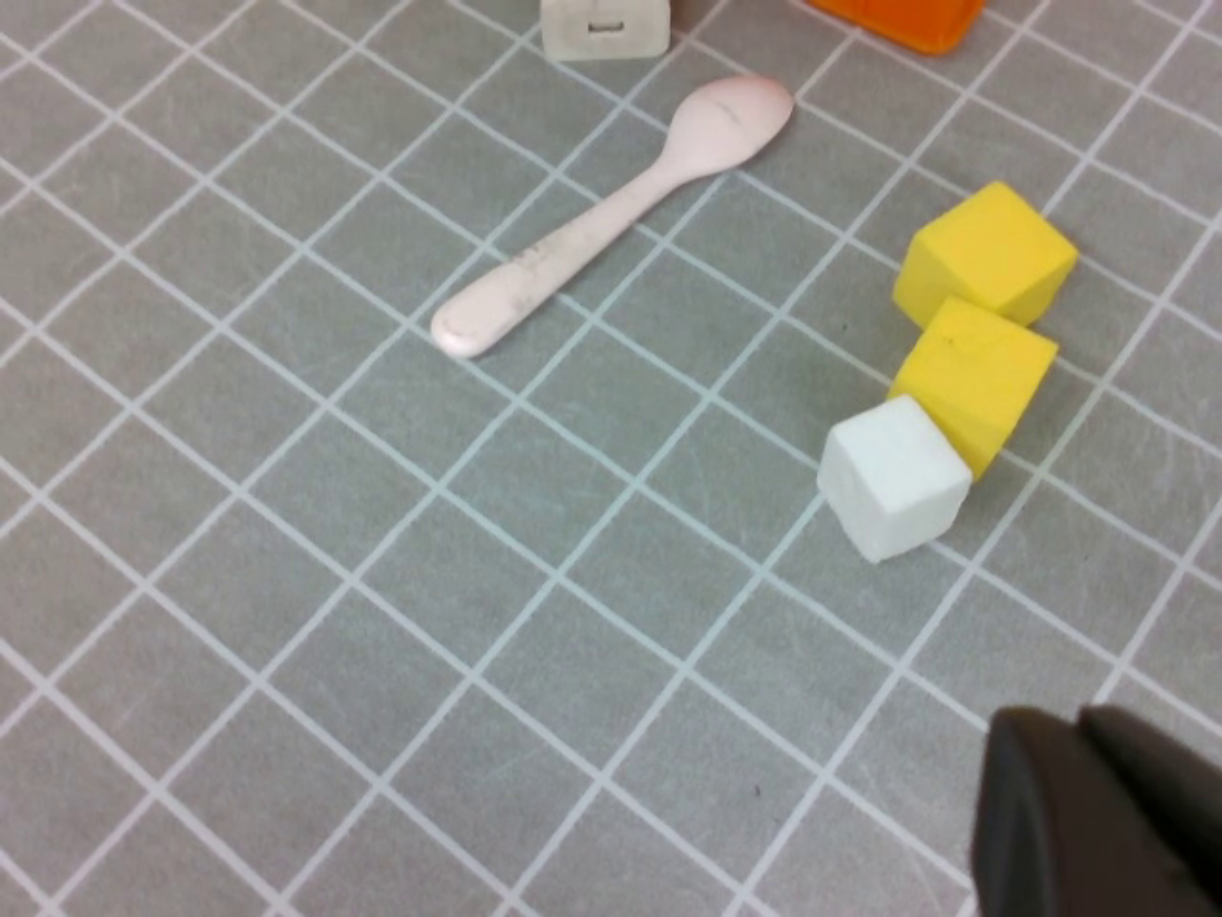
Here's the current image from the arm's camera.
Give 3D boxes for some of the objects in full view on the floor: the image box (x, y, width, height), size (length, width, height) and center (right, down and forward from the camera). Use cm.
white cube: [817, 395, 155, 169], [3.7, 3.1, 3.8], [8.3, 1.0, 35.0] cm
yellow cube: [894, 181, 183, 146], [4.3, 4.1, 3.3], [12.1, -5.7, 38.3] cm

